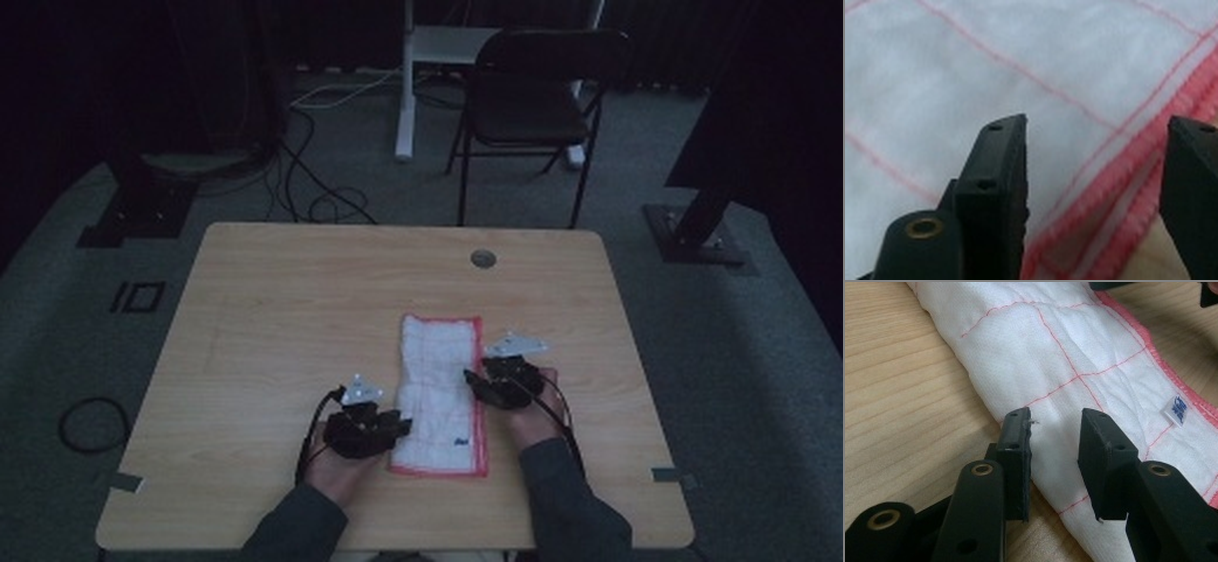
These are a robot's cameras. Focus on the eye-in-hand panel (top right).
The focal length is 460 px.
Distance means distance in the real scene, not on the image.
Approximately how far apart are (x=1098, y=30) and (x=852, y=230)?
9.9 cm

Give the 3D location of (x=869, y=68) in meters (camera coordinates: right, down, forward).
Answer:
(-0.051, -0.023, 0.146)

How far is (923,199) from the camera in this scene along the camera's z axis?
0.11 meters

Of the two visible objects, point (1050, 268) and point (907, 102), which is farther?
point (907, 102)

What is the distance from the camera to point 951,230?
0.07 metres

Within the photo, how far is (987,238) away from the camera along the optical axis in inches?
2.89

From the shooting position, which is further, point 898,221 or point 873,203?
point 873,203

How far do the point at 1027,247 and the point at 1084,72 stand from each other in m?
0.06

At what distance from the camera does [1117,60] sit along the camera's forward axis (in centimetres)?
15.0

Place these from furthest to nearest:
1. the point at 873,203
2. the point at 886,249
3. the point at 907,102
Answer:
the point at 907,102, the point at 873,203, the point at 886,249

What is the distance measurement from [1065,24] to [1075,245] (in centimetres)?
7.6

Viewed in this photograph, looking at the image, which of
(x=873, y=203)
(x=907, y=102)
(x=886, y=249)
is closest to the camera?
(x=886, y=249)

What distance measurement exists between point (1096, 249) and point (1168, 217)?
0.095 feet

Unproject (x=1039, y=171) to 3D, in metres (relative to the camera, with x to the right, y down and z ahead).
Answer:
(0.003, 0.009, 0.132)

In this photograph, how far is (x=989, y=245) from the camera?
0.07 m

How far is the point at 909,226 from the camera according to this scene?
71 mm

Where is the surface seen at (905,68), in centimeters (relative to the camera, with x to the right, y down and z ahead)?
(-4.0, -2.3, 14.6)

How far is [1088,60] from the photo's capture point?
5.91 inches

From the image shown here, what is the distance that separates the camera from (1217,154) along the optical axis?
0.265ft

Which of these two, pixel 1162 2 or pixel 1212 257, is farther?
pixel 1162 2

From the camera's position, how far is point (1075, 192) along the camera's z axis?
12.9 cm

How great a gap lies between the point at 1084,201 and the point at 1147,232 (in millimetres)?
19

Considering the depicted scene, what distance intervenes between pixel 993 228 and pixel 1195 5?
121 millimetres
